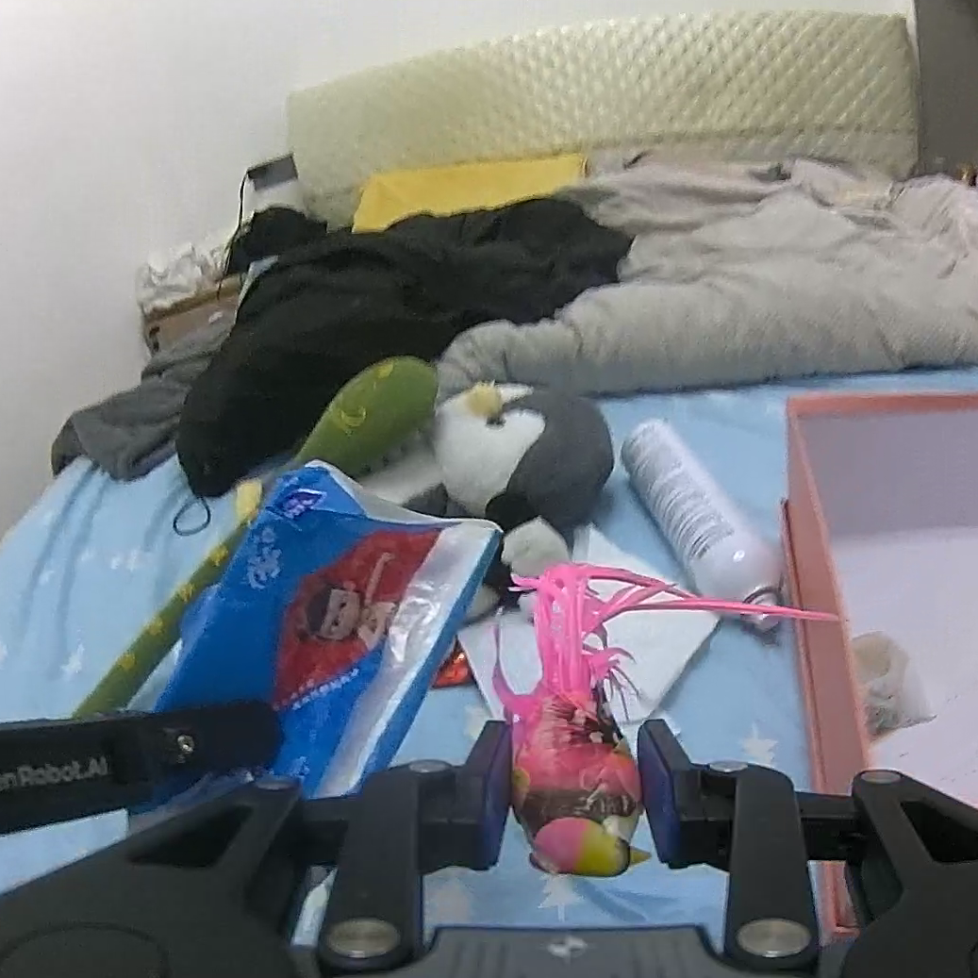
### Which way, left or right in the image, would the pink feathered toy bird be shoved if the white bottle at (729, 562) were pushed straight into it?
left

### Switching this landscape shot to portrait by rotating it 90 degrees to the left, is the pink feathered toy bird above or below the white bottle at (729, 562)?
below

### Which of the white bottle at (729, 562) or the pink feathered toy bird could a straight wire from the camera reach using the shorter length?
the pink feathered toy bird

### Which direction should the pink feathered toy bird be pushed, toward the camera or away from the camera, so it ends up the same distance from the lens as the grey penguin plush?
away from the camera

